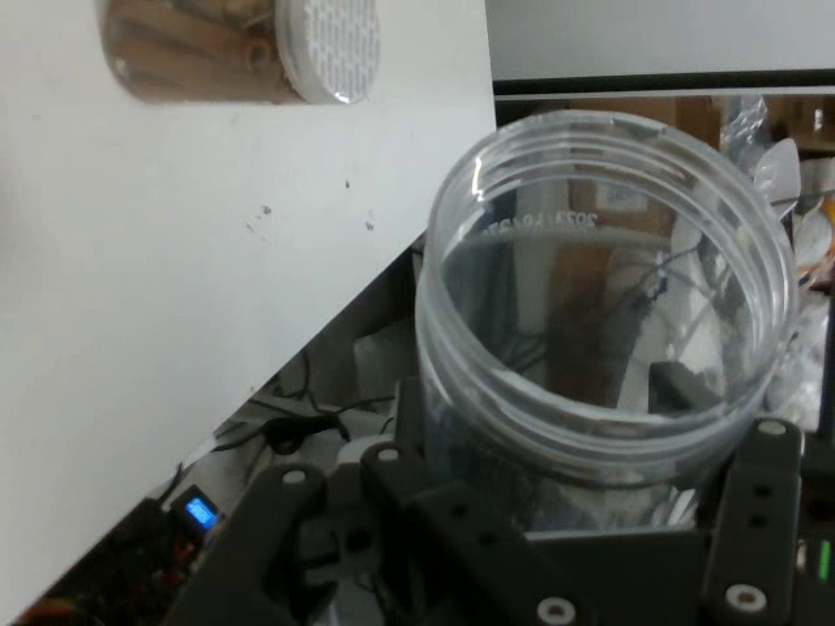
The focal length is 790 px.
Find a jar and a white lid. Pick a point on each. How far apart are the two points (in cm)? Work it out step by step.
Jar: at (175, 51), depth ≈ 37.1 cm
White lid: at (329, 38), depth ≈ 34.8 cm
Offset across the image ≈ 7.4 cm
Depth offset = 37.1 - 34.8 = 2.3 cm
Straight-line distance = sqrt(offset across the image^2 + depth offset^2) = sqrt(7.4^2 + 2.3^2) = 7.7 cm
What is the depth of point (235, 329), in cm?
49.2
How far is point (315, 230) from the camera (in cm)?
56.0
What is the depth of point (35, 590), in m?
0.380
